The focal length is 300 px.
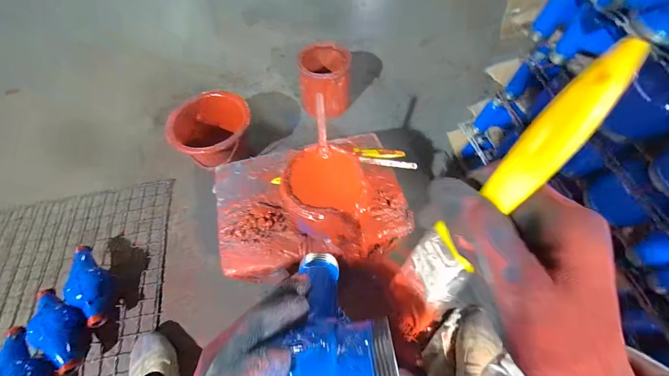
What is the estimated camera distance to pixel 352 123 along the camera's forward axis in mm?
1048

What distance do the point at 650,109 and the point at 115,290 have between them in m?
1.036

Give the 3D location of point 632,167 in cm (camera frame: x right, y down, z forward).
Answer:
(39.3, -2.7, 39.6)

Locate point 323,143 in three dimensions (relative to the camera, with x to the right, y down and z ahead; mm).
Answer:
(-20, -80, 543)

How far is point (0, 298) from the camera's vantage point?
771 millimetres

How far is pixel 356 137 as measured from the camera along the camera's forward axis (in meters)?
0.735

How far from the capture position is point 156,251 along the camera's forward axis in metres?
0.798

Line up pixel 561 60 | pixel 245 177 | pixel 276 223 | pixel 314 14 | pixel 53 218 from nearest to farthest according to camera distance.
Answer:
pixel 561 60 → pixel 276 223 → pixel 245 177 → pixel 53 218 → pixel 314 14

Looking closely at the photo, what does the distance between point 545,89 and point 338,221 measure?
1.291 feet

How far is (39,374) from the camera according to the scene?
0.608 metres

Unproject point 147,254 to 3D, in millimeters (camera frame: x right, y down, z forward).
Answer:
(-491, 175, 787)

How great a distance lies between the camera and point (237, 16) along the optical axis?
1.463 metres

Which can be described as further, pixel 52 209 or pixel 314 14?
pixel 314 14

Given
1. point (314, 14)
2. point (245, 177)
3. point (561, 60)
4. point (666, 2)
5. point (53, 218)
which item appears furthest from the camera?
point (314, 14)

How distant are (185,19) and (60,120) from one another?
0.816m

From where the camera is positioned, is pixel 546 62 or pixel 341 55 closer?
pixel 546 62

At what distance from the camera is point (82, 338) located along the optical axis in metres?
0.661

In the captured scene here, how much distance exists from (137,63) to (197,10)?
37.4cm

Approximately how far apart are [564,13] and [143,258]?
0.995 meters

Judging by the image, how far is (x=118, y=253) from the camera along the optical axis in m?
0.798

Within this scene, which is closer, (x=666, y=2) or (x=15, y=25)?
(x=666, y=2)

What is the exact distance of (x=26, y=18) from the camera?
1.038 metres

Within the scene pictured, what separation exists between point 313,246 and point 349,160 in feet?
0.608
